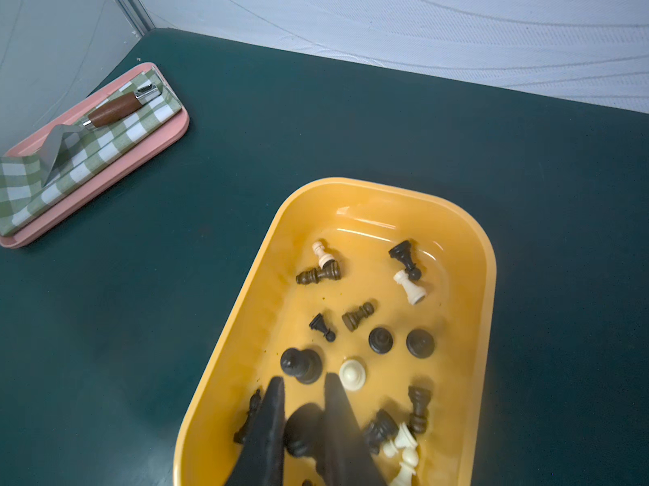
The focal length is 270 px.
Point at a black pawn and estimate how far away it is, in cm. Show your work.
Pixel: (400, 252)
Edges: (397, 245), (419, 278)
Apparent size = √((419 − 397)² + (278 − 245)²) = 40 px
Real size ≈ 3.4 cm
Distance = focal length × real size / apparent size = 270 × 3.4 / 40 = 22.9 cm
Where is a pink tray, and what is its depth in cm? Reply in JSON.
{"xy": [173, 128], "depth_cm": 40.6}
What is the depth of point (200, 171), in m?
0.38
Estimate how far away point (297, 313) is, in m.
0.26
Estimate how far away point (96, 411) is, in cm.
26.8
